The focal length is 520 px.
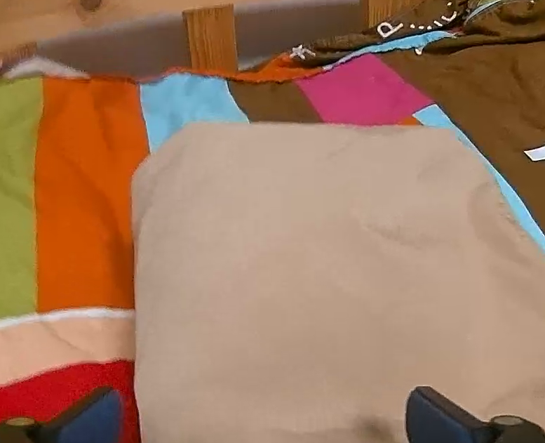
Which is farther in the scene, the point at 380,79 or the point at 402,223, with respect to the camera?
the point at 380,79

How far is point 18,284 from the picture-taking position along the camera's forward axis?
283 mm

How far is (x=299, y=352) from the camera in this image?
17.7cm

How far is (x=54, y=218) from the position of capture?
0.320 metres

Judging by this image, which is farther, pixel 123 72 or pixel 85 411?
pixel 123 72

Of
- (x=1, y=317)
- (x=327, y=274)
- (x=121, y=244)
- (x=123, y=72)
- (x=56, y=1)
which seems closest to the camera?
(x=327, y=274)

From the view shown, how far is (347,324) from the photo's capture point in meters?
0.190

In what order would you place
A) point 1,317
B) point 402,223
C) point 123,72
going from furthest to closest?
point 123,72
point 1,317
point 402,223

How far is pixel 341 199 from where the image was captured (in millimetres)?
228

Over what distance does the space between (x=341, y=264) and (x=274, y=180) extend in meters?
0.050

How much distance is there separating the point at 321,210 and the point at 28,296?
180 mm

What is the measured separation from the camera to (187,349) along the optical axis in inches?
6.88

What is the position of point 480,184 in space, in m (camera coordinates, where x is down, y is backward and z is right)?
(-0.022, -0.278, 0.117)

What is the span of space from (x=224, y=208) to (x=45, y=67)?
0.306 m

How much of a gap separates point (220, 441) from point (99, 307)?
0.534 ft

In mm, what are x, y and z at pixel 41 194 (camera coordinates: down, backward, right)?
(-21, -326, -154)

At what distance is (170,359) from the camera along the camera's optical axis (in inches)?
6.83

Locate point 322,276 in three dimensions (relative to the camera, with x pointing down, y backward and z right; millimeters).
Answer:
(21, -200, 19)

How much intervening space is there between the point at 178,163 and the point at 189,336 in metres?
0.095

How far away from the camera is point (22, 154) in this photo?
1.094 ft

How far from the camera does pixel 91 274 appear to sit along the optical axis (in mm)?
304
